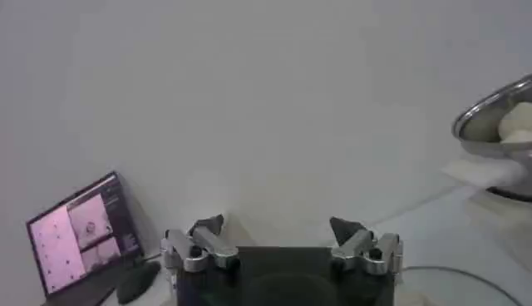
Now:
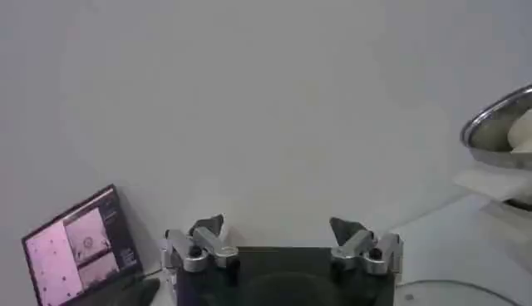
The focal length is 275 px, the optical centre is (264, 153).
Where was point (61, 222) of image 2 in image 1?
[64, 207]
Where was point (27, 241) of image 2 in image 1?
[32, 225]
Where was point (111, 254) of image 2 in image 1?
[113, 238]
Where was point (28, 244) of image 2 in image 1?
[33, 228]
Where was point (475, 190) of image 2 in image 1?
[462, 179]
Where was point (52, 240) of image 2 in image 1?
[56, 225]
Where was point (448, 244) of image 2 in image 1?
[439, 233]
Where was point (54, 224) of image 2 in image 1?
[58, 209]
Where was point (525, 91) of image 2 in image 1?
[517, 86]
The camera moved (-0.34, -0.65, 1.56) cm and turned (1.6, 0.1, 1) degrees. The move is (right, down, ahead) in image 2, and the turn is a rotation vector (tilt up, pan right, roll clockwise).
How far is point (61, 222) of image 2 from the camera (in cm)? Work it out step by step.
In image 1: (64, 207)
Lens distortion: small
Corrected for the turn = (64, 207) rotated by (-1.6, -0.1, -1) degrees = (63, 219)
Shift in y = 219 - 222 = -3 px, too small to triangulate
Depth ≈ 81.5 cm
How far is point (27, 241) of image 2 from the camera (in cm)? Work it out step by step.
In image 1: (32, 225)
Lens distortion: small
Corrected for the turn = (32, 225) rotated by (-1.6, -0.1, -1) degrees = (31, 237)
Shift in x = 31 - 27 = 4 px, too small to triangulate
Depth ≈ 85.8 cm
